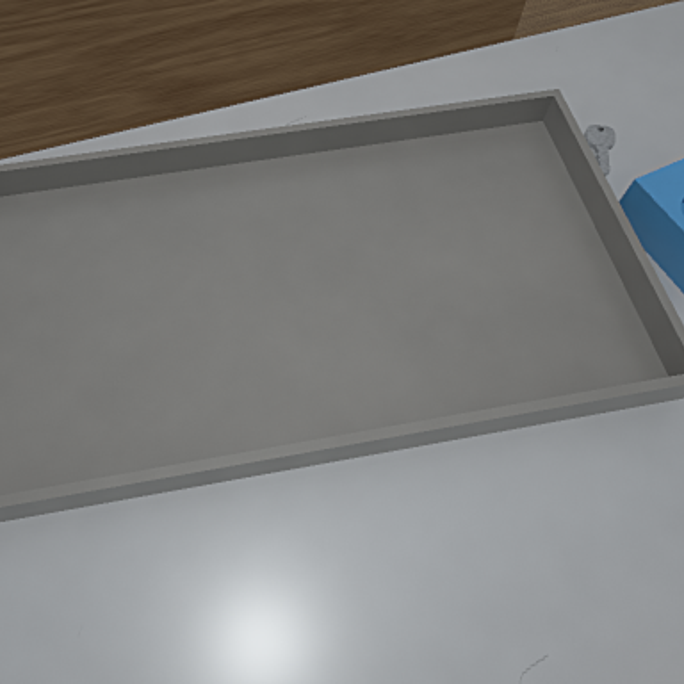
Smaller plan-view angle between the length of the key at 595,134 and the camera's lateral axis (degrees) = 82
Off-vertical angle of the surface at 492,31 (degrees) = 0
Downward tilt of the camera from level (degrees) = 63
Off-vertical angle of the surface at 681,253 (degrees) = 0
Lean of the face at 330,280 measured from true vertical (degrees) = 90
